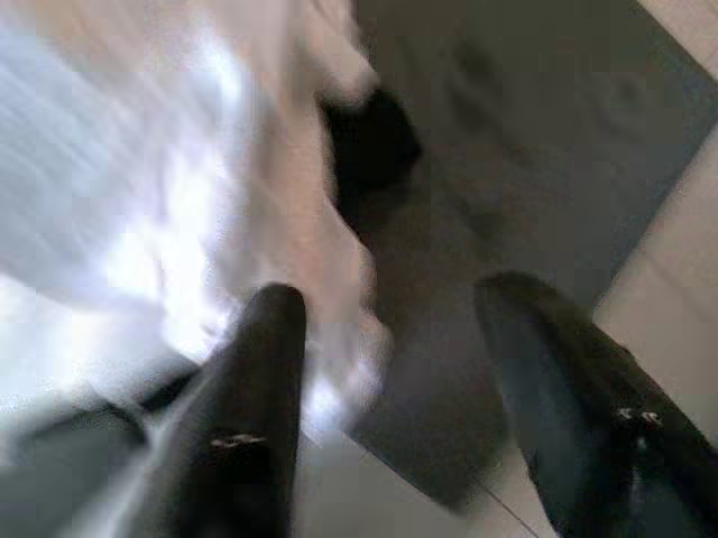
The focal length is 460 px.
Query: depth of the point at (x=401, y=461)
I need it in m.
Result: 0.416
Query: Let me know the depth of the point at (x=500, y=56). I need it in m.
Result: 0.445
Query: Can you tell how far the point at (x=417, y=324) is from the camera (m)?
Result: 0.407
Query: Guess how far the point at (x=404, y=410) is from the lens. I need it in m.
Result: 0.409
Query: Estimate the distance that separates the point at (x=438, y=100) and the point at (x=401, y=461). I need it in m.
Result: 0.338
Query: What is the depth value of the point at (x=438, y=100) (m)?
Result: 0.423
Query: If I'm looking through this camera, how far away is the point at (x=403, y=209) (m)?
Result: 0.405
